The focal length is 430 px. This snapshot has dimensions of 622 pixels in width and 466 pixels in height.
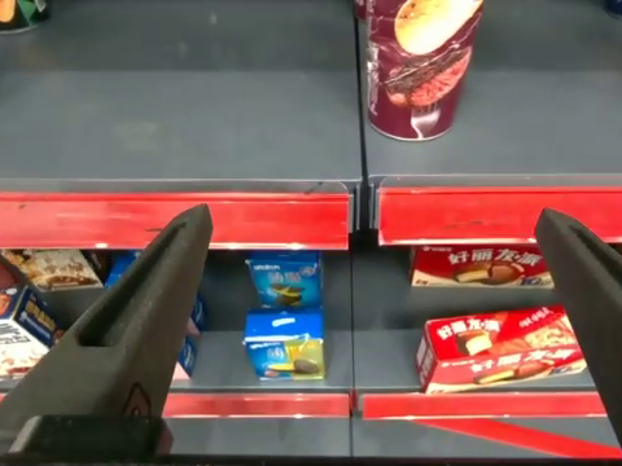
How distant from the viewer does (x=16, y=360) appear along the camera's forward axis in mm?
605

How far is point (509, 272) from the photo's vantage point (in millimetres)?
656

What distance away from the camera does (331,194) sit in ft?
0.937

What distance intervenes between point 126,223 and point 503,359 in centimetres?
45.7

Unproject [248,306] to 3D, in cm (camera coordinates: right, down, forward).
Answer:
(-9.7, 11.5, 67.9)

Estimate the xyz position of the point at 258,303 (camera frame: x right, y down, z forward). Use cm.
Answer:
(-8.1, 11.2, 68.0)

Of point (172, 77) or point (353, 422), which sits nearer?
point (172, 77)

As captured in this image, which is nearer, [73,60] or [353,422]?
[73,60]

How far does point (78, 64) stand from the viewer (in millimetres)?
405

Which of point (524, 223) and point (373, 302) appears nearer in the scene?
point (524, 223)

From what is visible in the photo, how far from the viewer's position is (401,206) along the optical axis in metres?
0.284

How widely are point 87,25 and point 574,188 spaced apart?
1.575ft

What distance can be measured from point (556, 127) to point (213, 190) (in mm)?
261

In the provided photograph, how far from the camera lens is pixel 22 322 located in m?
0.551

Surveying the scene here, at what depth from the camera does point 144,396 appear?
8.4cm

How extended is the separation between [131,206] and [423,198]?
20.0cm

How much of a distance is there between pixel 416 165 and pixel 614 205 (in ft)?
0.447

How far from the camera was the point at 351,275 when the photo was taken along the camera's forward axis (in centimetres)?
71.8

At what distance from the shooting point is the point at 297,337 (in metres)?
0.523

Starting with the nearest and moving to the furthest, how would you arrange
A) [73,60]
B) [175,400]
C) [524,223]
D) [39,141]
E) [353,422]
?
[524,223] < [39,141] < [73,60] < [175,400] < [353,422]

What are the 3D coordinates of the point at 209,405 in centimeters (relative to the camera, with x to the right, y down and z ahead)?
(-14.5, 25.0, 62.7)

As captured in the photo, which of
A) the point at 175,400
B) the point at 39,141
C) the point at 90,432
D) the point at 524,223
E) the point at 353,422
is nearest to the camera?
the point at 90,432

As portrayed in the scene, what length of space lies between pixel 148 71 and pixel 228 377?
414 millimetres
